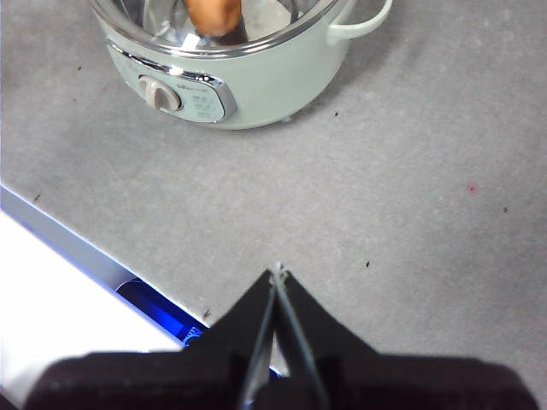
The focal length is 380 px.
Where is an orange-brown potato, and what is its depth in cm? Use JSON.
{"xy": [215, 17], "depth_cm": 36.3}
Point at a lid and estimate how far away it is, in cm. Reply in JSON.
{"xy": [200, 29], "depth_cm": 37.6}
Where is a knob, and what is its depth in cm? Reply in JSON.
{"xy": [158, 94], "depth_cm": 33.3}
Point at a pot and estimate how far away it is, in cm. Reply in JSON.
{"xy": [248, 77], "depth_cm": 32.3}
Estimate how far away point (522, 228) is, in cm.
38.2
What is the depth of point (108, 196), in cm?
40.9
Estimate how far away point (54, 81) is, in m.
0.451
